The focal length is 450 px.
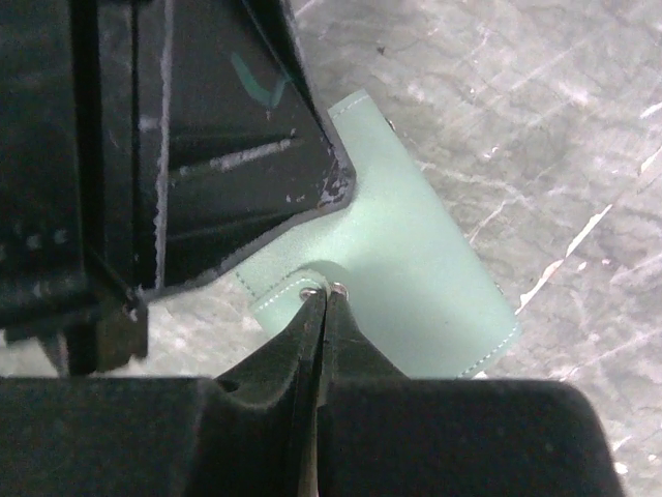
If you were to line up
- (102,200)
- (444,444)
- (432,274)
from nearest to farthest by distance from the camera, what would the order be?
(444,444) < (102,200) < (432,274)

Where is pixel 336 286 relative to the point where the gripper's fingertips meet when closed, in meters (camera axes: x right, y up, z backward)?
(0.003, 0.005, 0.000)

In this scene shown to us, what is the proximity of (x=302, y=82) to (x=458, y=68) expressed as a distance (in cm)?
8.4

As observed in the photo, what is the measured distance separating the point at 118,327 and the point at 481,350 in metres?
0.13

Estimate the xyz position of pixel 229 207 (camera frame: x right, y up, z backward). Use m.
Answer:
(-0.023, 0.009, -0.104)

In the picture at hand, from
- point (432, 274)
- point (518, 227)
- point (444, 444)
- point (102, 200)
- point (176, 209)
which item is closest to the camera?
point (444, 444)

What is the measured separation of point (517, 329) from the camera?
17.5 centimetres

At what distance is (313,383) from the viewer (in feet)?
0.26

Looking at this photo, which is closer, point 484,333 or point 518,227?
point 484,333

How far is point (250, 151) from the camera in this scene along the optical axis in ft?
0.32

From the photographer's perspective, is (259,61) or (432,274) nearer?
(259,61)

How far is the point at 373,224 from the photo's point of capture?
0.15m

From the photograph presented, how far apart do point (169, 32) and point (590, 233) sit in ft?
0.55

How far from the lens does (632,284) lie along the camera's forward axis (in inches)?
6.87

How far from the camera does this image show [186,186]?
0.09 m

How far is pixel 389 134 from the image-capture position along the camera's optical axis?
0.15 m

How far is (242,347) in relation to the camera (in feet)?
0.64

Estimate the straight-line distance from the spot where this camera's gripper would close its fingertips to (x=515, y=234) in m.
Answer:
0.08

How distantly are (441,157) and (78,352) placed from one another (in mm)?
144

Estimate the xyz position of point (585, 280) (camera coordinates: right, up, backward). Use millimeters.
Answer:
(102, -13, -176)

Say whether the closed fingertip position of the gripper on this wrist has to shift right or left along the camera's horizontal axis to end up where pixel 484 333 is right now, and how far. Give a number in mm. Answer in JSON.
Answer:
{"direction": "right", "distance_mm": 54}

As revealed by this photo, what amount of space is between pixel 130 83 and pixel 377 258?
0.10 meters

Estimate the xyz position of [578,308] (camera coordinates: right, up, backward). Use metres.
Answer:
(0.101, -0.024, -0.179)

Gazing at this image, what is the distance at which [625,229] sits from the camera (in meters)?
0.17

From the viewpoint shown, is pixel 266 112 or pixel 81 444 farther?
pixel 266 112

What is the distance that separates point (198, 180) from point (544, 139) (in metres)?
0.13

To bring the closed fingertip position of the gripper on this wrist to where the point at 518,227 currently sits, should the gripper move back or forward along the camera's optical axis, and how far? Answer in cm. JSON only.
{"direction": "forward", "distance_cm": 2.4}
